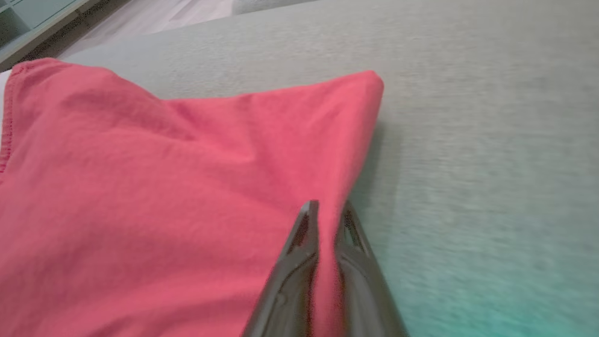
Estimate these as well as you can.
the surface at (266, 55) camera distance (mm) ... 217
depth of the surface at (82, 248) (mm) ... 110
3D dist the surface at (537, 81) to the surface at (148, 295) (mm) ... 178
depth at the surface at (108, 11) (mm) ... 2305
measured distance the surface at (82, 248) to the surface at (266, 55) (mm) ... 161
